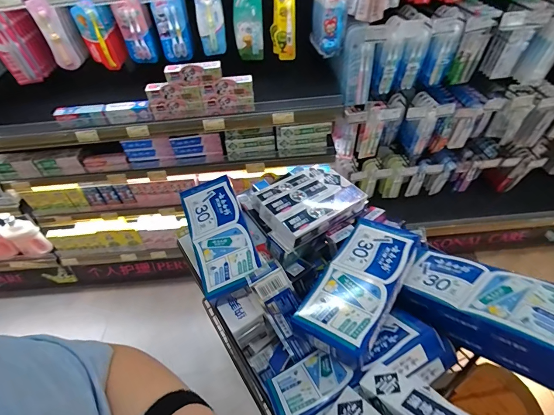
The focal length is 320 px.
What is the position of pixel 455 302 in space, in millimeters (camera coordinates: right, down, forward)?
(248, 132, 459)

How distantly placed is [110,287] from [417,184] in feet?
5.439

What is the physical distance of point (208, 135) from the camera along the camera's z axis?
109.0cm

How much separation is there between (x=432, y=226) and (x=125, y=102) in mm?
1446

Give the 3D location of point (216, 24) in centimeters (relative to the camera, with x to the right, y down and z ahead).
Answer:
(-19.1, -57.2, 100.4)

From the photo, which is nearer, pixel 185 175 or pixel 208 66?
pixel 208 66

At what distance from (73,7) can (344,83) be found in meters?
0.828

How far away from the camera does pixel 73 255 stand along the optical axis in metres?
1.487

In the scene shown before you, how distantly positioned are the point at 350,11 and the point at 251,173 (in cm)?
61.0

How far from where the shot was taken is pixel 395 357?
42.5 cm

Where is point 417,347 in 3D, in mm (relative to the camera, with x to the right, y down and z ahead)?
(186, 185, 434)

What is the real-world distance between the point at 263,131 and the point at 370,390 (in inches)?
34.77

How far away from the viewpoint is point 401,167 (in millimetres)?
1421

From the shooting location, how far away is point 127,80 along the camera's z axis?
1.160 metres

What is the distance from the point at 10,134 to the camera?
101.8cm

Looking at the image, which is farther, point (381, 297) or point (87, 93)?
point (87, 93)

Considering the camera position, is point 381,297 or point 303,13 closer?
point 381,297

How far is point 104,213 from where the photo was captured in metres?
1.357

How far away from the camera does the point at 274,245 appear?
1.981ft

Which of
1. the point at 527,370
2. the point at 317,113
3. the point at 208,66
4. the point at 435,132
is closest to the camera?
the point at 527,370

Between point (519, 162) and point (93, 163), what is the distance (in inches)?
70.19

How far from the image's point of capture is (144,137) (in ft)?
3.538

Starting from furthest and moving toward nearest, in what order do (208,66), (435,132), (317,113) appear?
(435,132) > (317,113) > (208,66)
